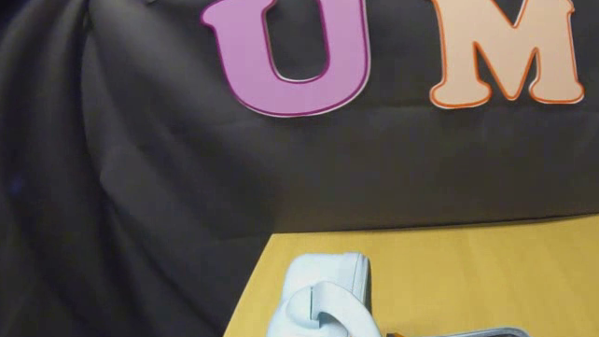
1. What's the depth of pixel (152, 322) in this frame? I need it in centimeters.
Pixel (152, 322) sits about 72.8 cm away.
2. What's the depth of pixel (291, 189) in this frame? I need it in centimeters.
Pixel (291, 189) sits about 63.6 cm away.
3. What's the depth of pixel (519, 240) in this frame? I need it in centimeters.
Pixel (519, 240) sits about 49.2 cm away.
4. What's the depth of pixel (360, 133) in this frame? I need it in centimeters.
Pixel (360, 133) sits about 54.2 cm away.
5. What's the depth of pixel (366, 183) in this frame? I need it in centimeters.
Pixel (366, 183) sits about 58.9 cm away.
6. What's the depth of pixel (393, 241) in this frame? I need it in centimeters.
Pixel (393, 241) sits about 60.7 cm away.
